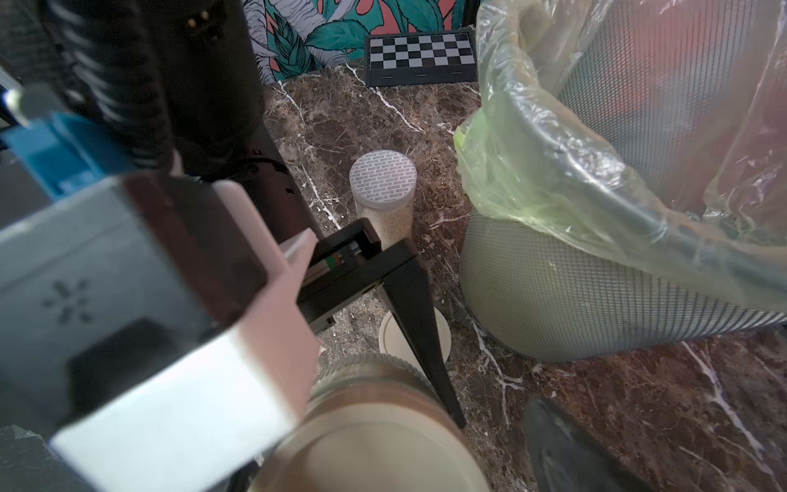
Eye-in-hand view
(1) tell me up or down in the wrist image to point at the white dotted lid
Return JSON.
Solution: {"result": "up"}
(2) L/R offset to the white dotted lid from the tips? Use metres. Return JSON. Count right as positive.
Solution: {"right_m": -0.010}
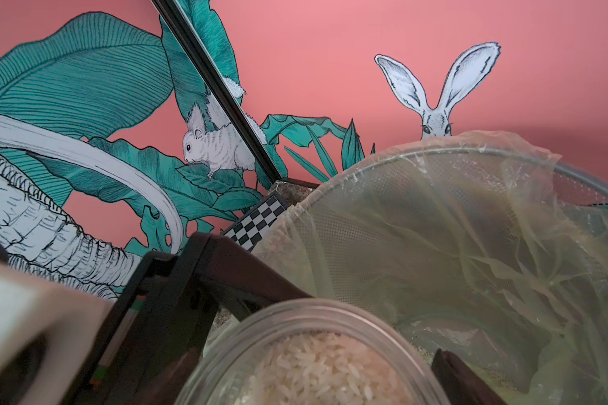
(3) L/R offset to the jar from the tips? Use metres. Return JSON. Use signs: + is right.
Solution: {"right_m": -0.028}
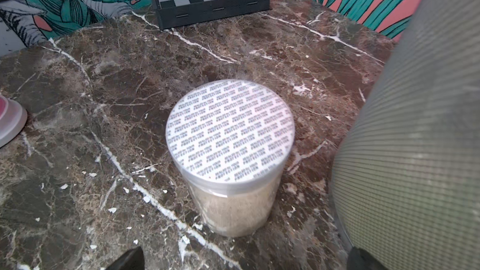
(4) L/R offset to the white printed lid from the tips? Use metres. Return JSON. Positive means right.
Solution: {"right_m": -0.009}
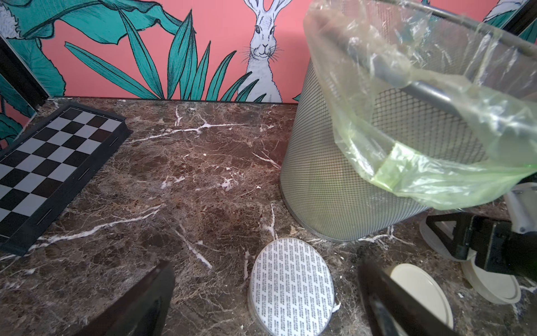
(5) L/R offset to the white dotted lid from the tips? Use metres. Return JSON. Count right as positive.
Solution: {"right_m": 0.027}
